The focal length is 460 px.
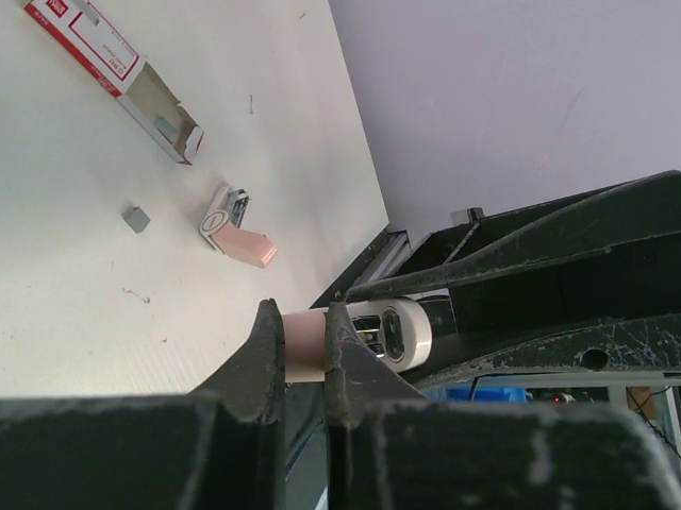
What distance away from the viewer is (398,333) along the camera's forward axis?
0.157 metres

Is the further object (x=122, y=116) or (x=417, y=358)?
(x=122, y=116)

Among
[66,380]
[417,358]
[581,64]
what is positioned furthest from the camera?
[581,64]

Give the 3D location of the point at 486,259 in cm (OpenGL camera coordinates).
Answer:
(5.2, -0.2, -16.8)

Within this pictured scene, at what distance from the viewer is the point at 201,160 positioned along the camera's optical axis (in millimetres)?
374

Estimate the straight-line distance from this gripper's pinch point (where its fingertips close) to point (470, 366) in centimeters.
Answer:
6.1

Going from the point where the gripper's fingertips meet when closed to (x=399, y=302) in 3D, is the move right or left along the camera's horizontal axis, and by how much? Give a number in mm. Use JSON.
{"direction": "right", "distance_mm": 30}

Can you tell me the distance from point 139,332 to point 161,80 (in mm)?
183

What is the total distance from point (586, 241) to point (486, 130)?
0.606m

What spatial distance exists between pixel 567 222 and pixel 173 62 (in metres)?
0.321

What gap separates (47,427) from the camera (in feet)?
0.104

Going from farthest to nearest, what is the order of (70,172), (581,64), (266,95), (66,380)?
(581,64), (266,95), (70,172), (66,380)

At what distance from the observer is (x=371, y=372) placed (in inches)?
3.44

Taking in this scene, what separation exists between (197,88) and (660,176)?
1.110 feet

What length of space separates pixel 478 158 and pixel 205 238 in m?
0.525

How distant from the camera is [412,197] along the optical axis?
2.653ft

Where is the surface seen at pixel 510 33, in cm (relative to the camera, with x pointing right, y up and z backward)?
(24.3, 31.9, -67.1)

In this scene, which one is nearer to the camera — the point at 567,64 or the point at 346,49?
the point at 567,64

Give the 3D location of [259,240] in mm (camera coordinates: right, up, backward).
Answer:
(-57, 10, -319)

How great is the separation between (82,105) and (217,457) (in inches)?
12.25

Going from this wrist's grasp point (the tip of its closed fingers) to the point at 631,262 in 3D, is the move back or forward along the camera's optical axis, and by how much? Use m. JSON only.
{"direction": "forward", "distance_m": 0.031}

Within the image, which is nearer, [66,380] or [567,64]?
[66,380]

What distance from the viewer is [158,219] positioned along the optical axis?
0.321 m

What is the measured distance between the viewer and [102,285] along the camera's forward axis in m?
0.273

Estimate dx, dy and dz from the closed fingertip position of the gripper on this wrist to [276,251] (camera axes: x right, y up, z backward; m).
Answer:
(-0.035, 0.021, -0.173)

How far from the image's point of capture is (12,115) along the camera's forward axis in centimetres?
23.8

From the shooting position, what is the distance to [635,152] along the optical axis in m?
0.672
